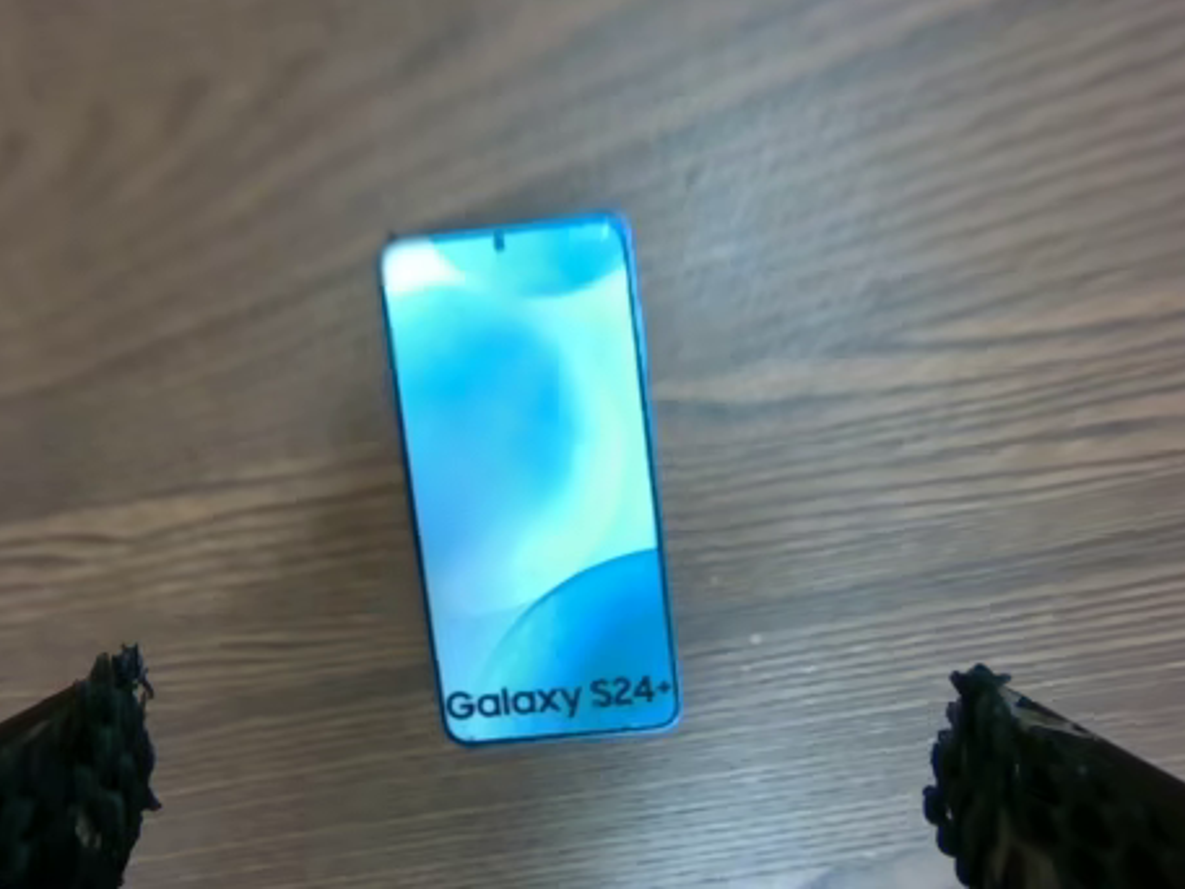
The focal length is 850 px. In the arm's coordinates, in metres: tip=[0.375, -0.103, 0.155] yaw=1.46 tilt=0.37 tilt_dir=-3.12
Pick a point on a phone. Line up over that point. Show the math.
Phone: at (515, 339)
Spot straight below the gripper: (581, 487)
Offset right in the image ≈ -0.020 m
Offset up in the image ≈ 0.044 m
Image right, in the arm's axes = (cos(yaw), sin(yaw)) = (cos(1.46), sin(1.46)) = (0.111, 0.994)
Image up, in the arm's axes = (-sin(yaw), cos(yaw)) = (-0.994, 0.111)
Move = offset right * image right + offset up * image up = -0.020 * (0.111, 0.994) + 0.044 * (-0.994, 0.111) = (-0.046, -0.015) m
Target = tip + move = (0.375, -0.103) + (-0.046, -0.015) = (0.329, -0.118) m
Length of the move = sqrt((-0.046)^2 + (-0.015)^2) = 0.048 m
Lined up before the move (within 0.02 m)? 0.048 >= 0.02, so no
